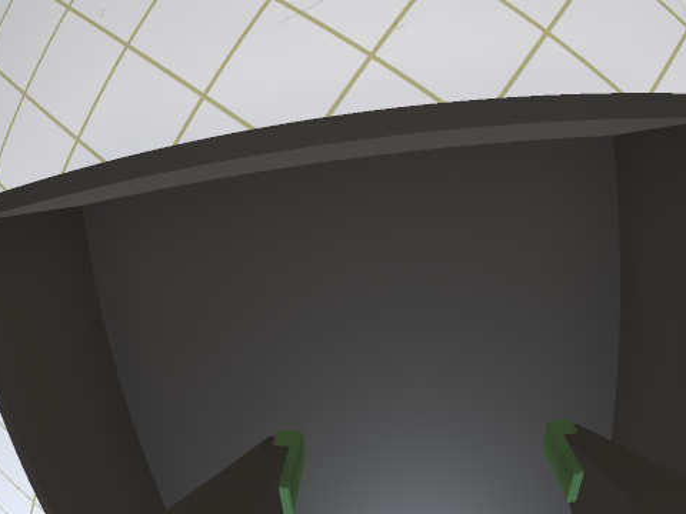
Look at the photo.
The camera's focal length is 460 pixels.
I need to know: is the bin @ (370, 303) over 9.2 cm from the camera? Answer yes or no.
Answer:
Yes
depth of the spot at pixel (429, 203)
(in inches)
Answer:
About 7.4 in from the camera.
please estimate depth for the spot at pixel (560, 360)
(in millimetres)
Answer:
About 191 mm from the camera.
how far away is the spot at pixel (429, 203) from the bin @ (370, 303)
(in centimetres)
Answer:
It comes to 5.0 cm.
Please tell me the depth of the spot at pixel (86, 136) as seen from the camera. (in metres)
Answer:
About 0.209 m.
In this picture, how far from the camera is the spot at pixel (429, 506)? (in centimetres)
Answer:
Around 21.5 cm.
